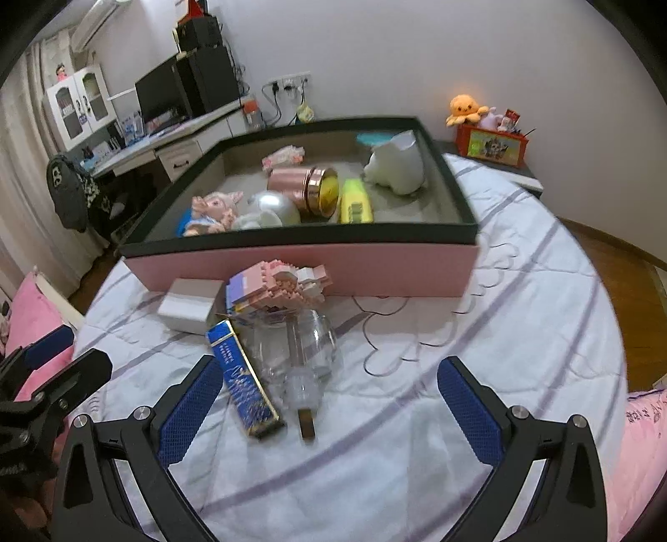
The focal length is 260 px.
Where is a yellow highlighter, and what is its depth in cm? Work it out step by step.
Location: (355, 206)
Edge pixels: (340, 201), (369, 201)
Size in the image = 369 − 340 = 29 px
Actual size ≈ 2.4 cm
Distance from the camera = focal length × actual size / size in the image = 260 × 2.4 / 29 = 21.5 cm
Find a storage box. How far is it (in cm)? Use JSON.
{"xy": [501, 147], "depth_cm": 81.3}
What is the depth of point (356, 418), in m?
0.122
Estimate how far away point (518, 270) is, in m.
0.160
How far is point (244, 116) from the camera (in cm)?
111.5
